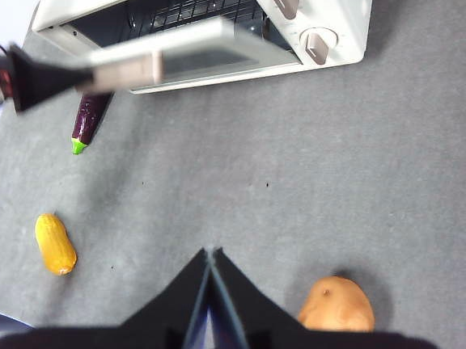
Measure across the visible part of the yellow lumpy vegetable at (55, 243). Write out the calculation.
True span ≈ 5.0 cm
Endpoints: (39, 249), (69, 239)
Apparent span = √((69 - 39)² + (249 - 239)²) = 32 px
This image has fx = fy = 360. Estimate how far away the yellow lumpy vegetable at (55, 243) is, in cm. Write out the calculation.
Depth = focal length × true span / apparent span = 360 × 5.0 / 32 = 56.2 cm
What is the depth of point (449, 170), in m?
0.34
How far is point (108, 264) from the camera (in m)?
0.57
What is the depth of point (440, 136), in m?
0.35
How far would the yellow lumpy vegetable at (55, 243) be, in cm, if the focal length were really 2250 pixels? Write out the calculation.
Depth = focal length × true span / apparent span = 2250 × 5.0 / 32 = 351.6 cm
